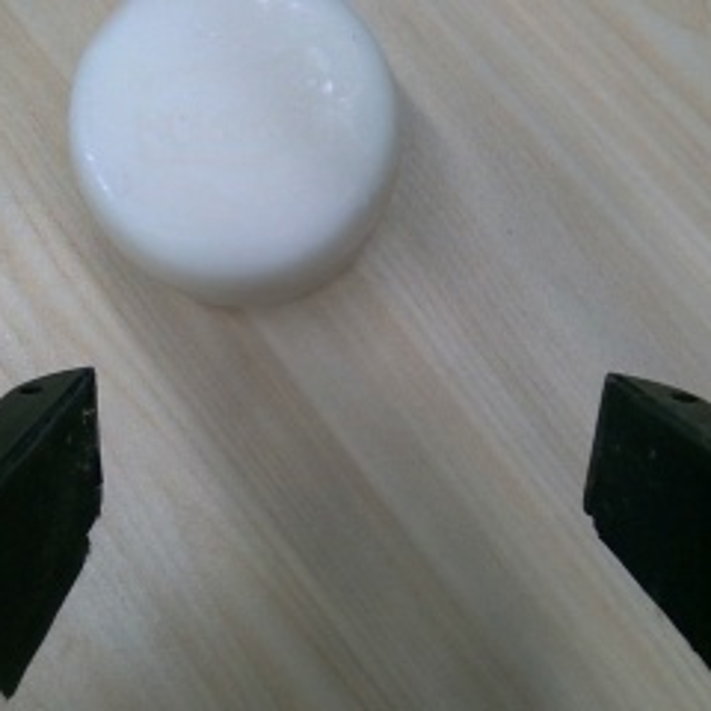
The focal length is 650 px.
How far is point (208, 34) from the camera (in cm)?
12.0
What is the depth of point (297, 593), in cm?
15.0
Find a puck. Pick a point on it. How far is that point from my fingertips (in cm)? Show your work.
Where the fingertips would meet: pixel (331, 392), depth ≈ 11.2 cm
Puck: pixel (235, 137), depth ≈ 11.9 cm
Ahead = object depth - fingertip depth = 11.9 - 11.2 = 0.7 cm
Right of the fingertips ≈ -1.7 cm
Down from the fingertips ≈ -4.7 cm
Total distance = √(ahead² + right² + down²) = √(0.7² + (-1.7)² + (-4.7)²) = 5.0 cm
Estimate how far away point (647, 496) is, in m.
0.08
